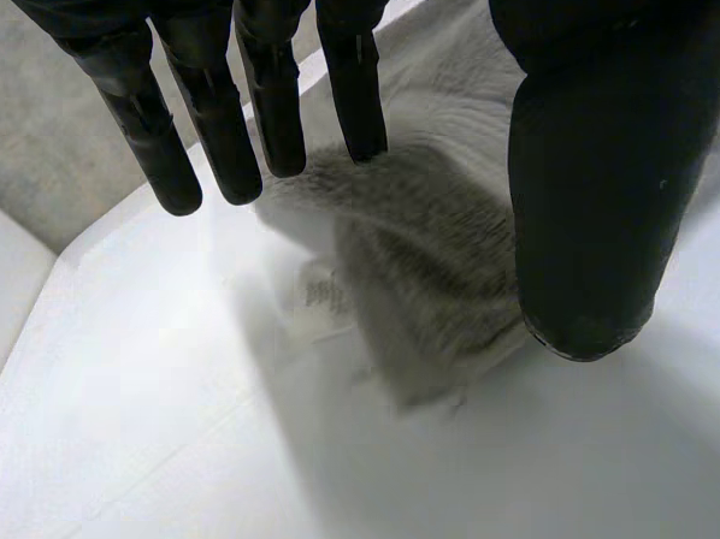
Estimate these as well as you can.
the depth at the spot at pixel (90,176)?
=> 61 cm.
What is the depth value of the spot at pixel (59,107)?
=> 57 cm.
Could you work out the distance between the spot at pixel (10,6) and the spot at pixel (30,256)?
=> 28 cm.
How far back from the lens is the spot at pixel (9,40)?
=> 53 cm.
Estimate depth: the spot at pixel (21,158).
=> 57 cm.
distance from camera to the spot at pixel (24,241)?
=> 57 cm.
